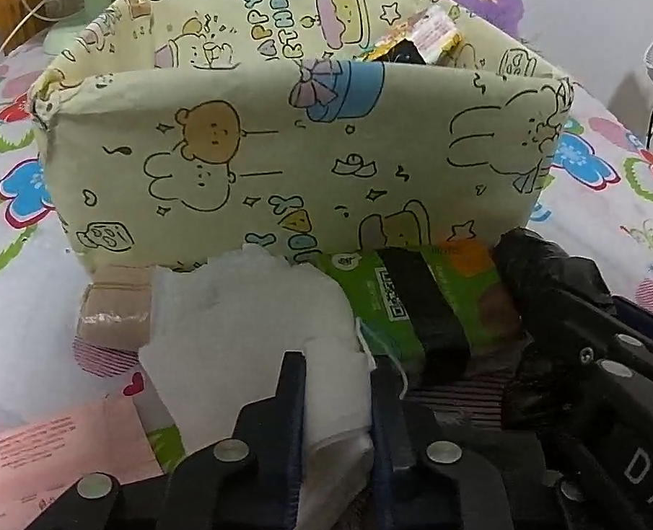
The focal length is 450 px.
> Where along the depth axis is the point at (x=396, y=341), counting from the camera? [centimeters] Answer in JSON.
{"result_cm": 14.7}
> Where along the depth axis is the point at (x=364, y=481), counting from the camera? [centimeters] Answer in JSON.
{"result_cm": 10.1}
> Where along the depth axis is the point at (x=272, y=191), counting from the camera? [centimeters] Answer in JSON.
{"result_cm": 15.0}
> Where along the depth axis is the point at (x=309, y=435), counting from the camera? [centimeters] Answer in JSON.
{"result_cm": 9.6}
> Where along the depth axis is the point at (x=134, y=356), counting from the camera? [centimeters] Answer in JSON.
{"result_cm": 16.0}
> Where along the depth axis is the point at (x=646, y=25), counting from the camera? [centimeters] Answer in JSON.
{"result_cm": 56.8}
> Please report the distance between the lens and the point at (x=385, y=71). [centimeters] Answer in JSON.
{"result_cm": 12.2}
